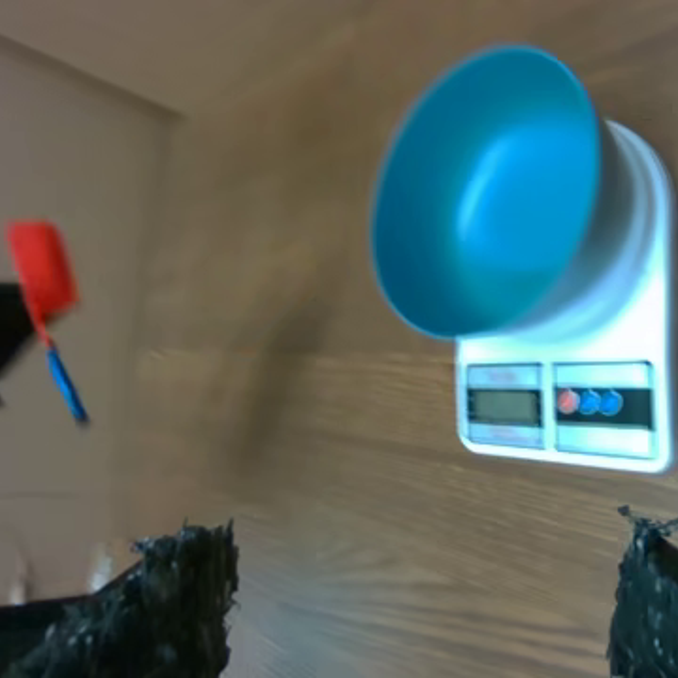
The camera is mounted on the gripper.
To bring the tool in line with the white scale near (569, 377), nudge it right.
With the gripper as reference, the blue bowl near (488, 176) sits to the right.
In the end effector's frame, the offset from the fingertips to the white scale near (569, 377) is 3.3 inches to the right, 4.2 inches down and 10.3 inches forward.
